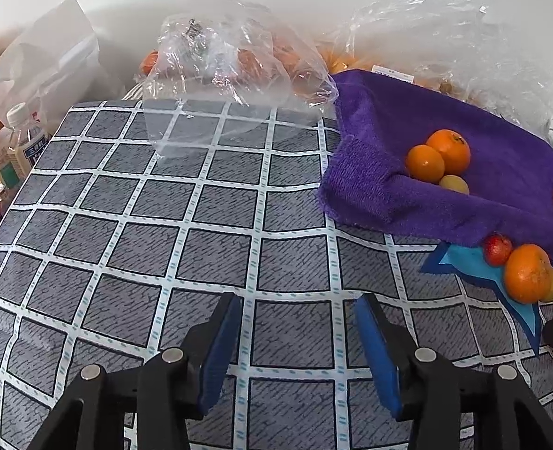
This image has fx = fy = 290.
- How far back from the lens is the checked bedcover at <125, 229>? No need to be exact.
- ~6 inches.
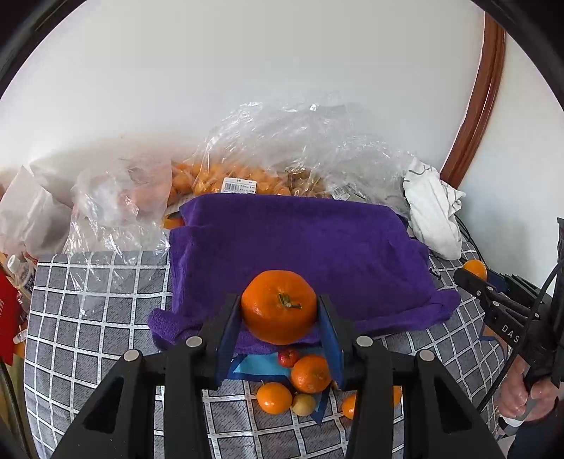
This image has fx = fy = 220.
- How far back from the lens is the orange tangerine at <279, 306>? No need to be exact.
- ~4 inches.
